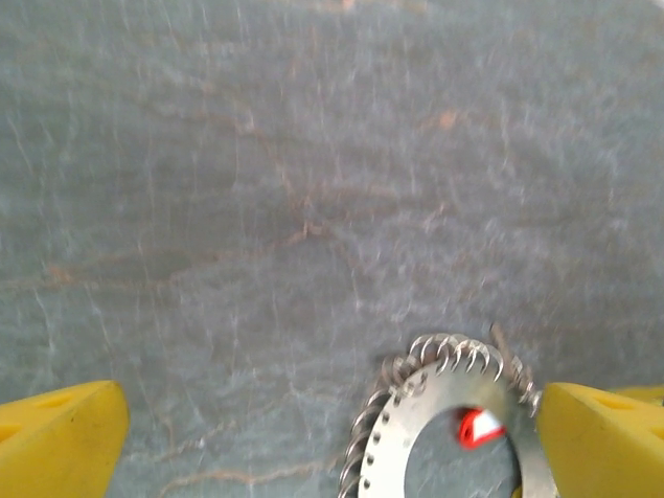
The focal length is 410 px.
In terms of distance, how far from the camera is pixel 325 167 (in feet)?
0.83

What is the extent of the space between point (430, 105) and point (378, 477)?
252 millimetres

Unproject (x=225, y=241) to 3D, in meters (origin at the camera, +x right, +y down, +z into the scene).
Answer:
(-0.056, -0.004, 0.215)

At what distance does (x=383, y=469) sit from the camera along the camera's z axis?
0.712 ft

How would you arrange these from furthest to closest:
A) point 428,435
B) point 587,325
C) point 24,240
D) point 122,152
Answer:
point 587,325 > point 428,435 > point 122,152 > point 24,240

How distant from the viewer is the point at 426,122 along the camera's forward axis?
302 millimetres

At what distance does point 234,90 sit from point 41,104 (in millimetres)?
97

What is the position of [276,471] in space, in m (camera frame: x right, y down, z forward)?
(-0.027, 0.108, 0.197)

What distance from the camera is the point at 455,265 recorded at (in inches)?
11.04

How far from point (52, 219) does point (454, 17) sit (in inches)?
13.37

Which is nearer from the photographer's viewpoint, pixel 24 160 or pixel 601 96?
pixel 24 160

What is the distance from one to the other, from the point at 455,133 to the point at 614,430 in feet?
0.90

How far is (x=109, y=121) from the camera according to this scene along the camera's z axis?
203 millimetres

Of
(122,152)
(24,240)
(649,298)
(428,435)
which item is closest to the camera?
(24,240)

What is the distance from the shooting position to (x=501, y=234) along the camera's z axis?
308mm

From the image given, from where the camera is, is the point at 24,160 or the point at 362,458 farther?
the point at 362,458

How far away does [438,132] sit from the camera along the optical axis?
30.6cm

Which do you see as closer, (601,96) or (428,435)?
(428,435)

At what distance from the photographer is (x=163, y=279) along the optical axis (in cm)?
19.6

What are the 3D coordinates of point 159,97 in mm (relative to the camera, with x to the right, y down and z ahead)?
(-92, -81, 218)

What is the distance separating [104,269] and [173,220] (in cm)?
3.9

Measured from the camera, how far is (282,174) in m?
0.24

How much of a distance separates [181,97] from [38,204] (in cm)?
9.0
